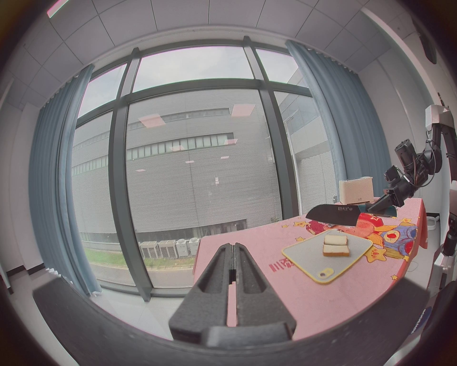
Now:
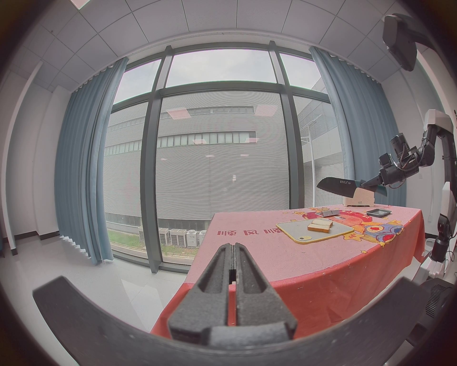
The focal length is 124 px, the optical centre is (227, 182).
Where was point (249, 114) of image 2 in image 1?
[225, 116]
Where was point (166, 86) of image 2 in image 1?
[132, 91]
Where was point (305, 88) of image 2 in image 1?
[283, 83]
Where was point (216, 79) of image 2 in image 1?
[187, 79]
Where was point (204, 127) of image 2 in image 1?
[180, 133]
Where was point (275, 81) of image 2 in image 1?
[253, 76]
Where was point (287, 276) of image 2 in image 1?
hidden
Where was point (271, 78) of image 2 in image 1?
[248, 74]
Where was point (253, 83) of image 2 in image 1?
[229, 80]
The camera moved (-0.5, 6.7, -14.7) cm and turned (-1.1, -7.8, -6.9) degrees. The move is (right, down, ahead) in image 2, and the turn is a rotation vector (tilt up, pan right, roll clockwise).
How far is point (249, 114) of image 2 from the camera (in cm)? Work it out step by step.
Match in image 1: (225, 116)
Lens distortion: too large to triangulate
Estimated depth ≈ 119.4 cm
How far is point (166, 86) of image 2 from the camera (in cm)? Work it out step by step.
Match in image 1: (132, 91)
Lens distortion: too large to triangulate
Estimated depth ≈ 119.1 cm
